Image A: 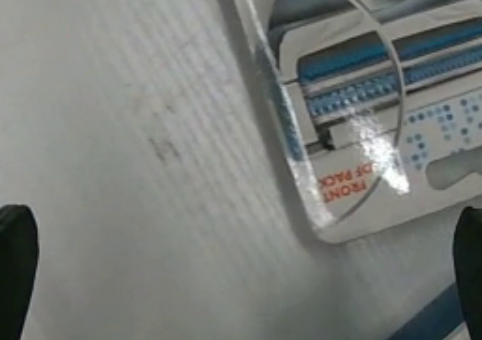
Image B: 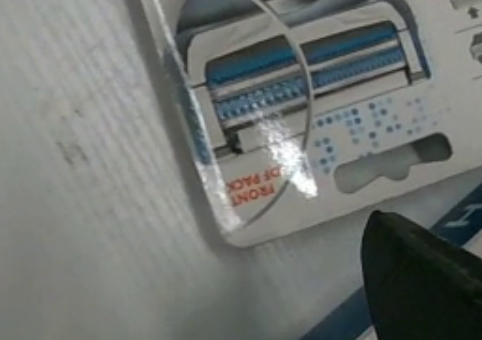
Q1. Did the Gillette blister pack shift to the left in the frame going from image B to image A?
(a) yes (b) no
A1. b

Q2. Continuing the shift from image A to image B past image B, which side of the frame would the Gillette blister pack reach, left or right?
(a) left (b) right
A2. a

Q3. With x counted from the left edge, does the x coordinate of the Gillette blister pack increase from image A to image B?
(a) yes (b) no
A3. b

